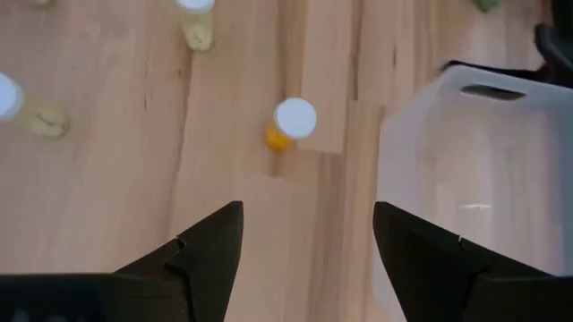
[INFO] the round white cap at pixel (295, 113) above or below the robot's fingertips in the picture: above
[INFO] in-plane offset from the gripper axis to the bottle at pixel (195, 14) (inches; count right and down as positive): (-2.8, -3.2)
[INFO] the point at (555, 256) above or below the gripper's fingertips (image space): below
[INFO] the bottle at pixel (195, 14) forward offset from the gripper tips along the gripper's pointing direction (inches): 4.7
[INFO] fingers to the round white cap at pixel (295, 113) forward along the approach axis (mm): 91
